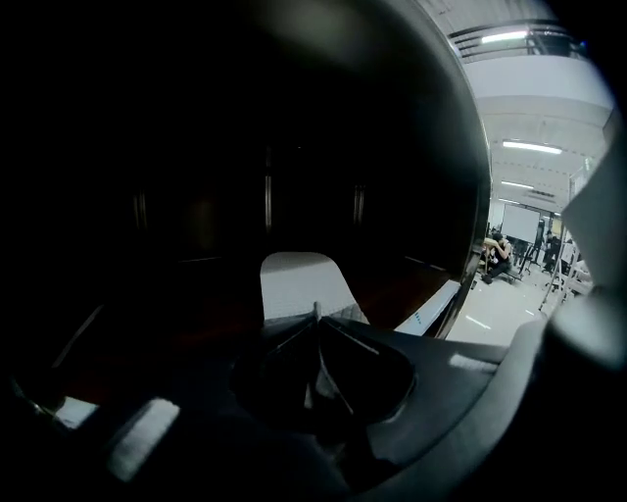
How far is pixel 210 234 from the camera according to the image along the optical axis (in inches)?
13.44

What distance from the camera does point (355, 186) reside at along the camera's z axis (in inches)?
21.56

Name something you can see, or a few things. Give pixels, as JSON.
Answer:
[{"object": "slipper", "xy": [297, 283]}]

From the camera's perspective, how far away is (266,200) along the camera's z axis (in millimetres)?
396

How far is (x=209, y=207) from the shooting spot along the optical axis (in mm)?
324

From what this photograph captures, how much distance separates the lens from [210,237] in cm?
34.3

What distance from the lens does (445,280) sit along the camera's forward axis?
254 mm

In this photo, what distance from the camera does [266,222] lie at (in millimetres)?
413
